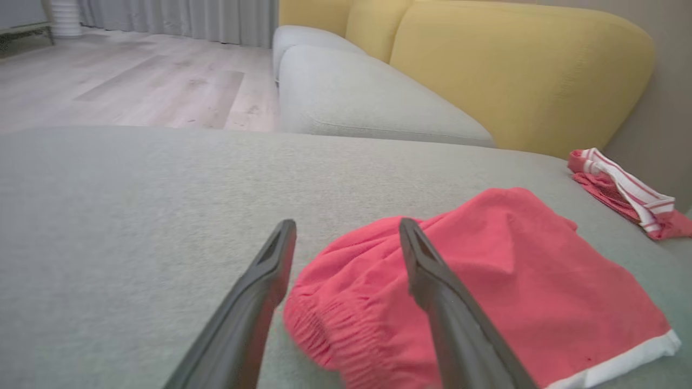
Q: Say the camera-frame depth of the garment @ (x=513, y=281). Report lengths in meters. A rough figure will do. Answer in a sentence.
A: The camera is 0.19 m from the garment @ (x=513, y=281).
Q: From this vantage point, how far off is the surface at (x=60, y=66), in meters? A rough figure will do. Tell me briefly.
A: Approximately 1.48 m.
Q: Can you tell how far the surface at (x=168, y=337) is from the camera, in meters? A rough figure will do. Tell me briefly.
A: 0.15 m.
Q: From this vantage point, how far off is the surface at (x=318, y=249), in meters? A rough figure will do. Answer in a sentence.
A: I'd say 0.22 m.
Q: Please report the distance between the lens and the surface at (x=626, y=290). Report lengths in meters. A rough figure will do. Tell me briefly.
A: Estimated at 0.22 m.
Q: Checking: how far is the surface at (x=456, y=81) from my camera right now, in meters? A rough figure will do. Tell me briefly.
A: Around 0.97 m.
